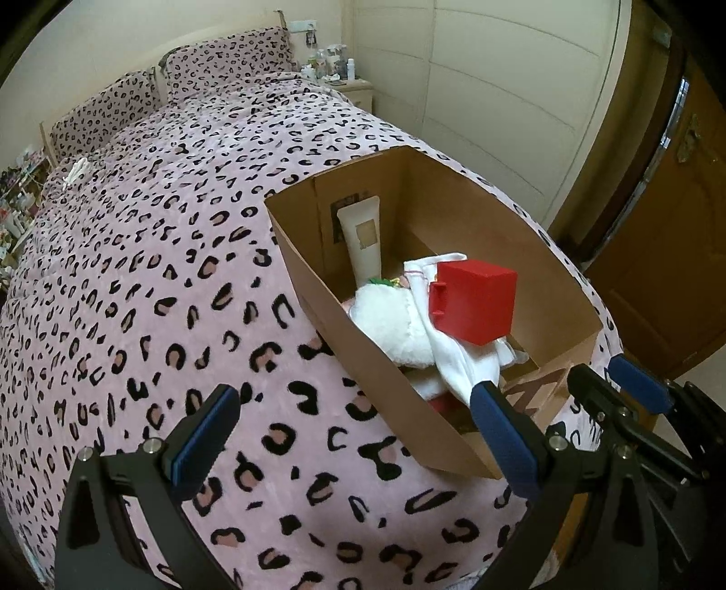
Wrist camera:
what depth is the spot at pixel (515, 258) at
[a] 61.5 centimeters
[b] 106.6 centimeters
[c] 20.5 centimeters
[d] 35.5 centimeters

c

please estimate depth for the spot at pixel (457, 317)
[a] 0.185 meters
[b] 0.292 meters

a

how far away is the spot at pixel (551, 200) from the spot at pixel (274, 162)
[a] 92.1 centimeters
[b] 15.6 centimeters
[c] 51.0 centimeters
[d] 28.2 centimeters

a

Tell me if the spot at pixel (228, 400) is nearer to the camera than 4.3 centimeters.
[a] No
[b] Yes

a

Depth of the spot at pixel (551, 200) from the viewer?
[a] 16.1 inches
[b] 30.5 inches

b

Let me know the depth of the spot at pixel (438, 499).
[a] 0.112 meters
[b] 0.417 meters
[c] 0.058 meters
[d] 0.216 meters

d

